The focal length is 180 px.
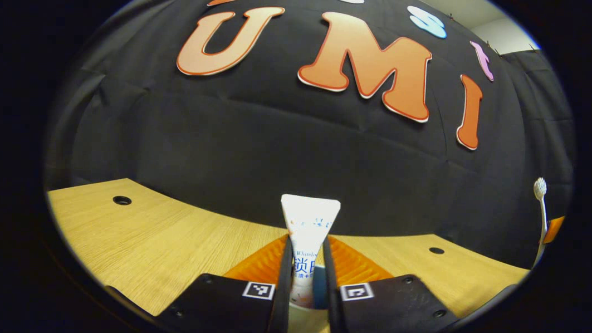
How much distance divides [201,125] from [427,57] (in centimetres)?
73.2

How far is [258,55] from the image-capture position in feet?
1.22

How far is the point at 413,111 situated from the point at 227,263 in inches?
22.94

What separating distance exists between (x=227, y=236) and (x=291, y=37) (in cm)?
59.1

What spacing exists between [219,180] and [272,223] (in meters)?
0.19

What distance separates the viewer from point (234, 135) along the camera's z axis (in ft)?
1.33

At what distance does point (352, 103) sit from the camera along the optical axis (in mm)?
390

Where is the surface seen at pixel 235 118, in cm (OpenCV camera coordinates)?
(-14.7, -12.9, 39.9)

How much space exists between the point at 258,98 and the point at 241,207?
316 millimetres

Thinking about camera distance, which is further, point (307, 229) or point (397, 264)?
point (397, 264)

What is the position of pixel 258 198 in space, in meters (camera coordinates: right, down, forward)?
(-0.096, 0.092, 0.438)

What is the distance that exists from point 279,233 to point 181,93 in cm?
51.4

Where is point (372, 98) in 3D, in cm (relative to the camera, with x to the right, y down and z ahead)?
(19.2, -19.4, 38.7)

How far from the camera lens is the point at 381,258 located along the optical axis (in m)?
0.33

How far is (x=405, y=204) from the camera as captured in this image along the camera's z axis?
1.426ft

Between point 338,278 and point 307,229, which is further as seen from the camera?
point 307,229

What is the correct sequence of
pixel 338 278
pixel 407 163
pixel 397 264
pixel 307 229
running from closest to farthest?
pixel 338 278 → pixel 307 229 → pixel 397 264 → pixel 407 163

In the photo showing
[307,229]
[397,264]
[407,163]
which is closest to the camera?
[307,229]

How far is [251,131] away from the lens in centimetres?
40.5

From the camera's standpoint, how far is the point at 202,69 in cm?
37.6

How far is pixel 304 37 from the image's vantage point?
14.25 inches

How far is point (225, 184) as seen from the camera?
43.2 cm
